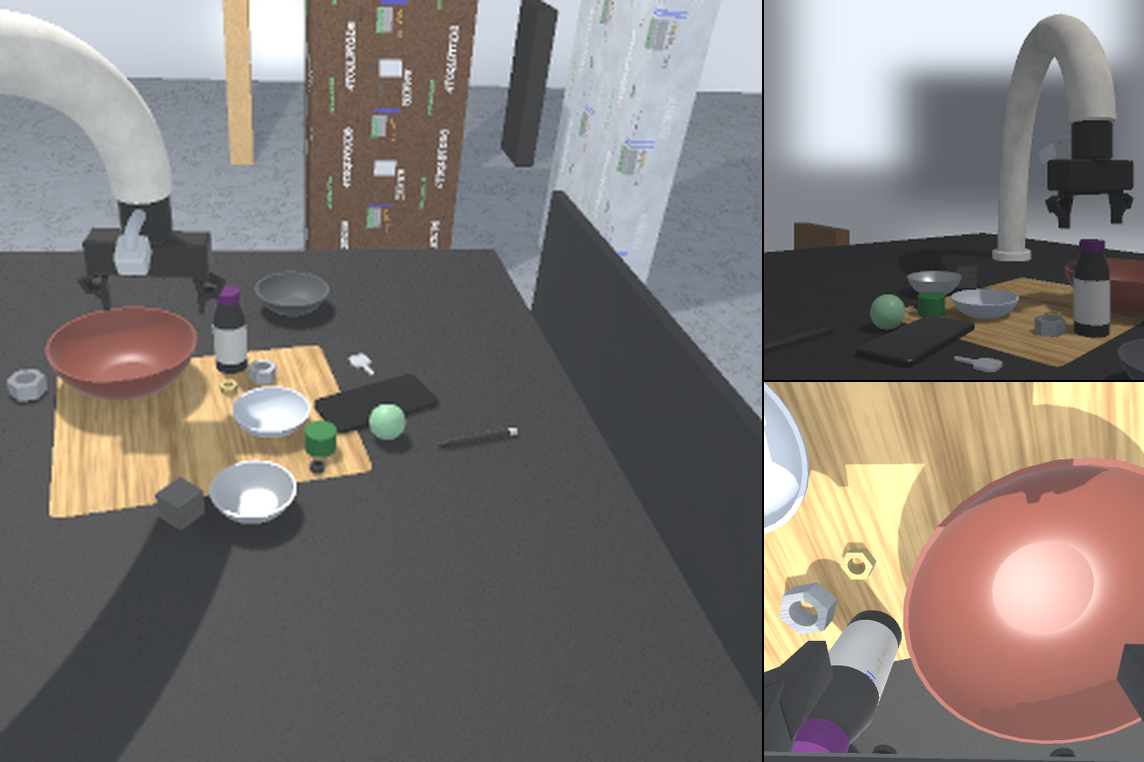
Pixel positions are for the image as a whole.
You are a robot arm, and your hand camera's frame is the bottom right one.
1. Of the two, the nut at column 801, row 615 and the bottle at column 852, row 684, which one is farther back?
the nut
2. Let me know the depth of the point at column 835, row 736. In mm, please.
149 millimeters
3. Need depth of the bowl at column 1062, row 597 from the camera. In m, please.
0.23 meters
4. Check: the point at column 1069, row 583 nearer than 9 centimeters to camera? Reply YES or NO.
NO
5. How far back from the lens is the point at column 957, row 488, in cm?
21 centimeters
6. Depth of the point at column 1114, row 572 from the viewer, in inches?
8 inches
